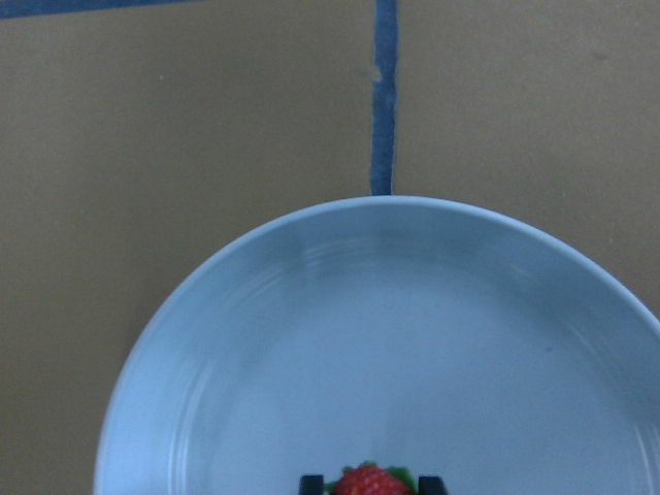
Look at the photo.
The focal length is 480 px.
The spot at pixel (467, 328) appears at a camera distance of 173 mm.
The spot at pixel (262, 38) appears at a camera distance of 204 mm.
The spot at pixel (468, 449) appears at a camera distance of 168 mm.
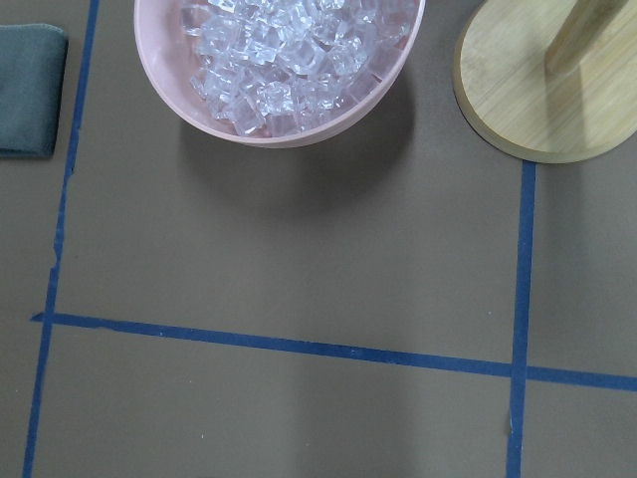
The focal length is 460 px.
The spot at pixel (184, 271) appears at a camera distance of 399 mm.
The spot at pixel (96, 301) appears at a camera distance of 411 mm.
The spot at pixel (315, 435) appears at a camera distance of 364 mm.
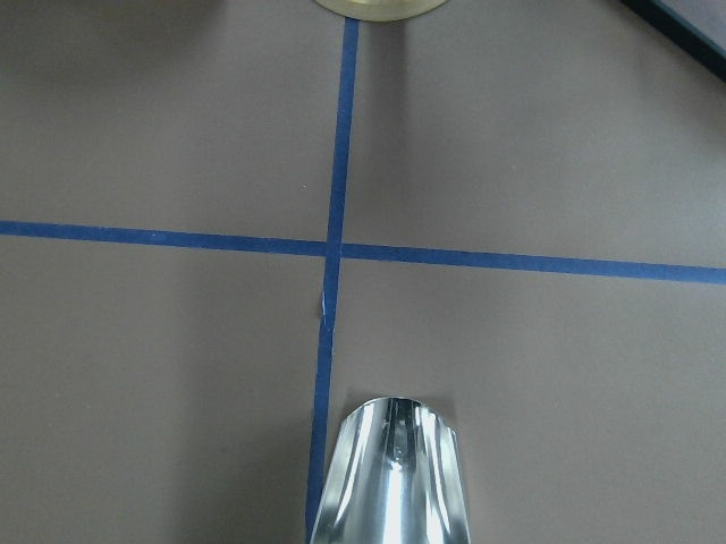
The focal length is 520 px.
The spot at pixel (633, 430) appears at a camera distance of 335 mm.
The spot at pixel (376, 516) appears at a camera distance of 313 mm.
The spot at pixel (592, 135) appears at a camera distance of 345 mm.
